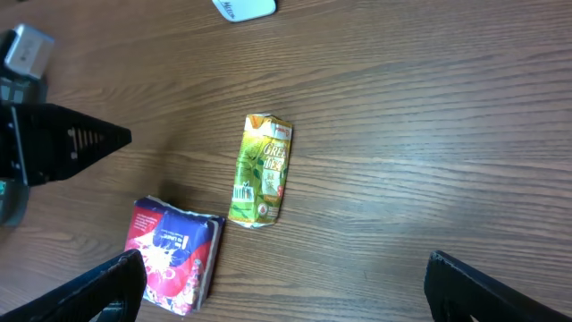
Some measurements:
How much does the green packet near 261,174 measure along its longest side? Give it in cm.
It's about 13.3 cm long.
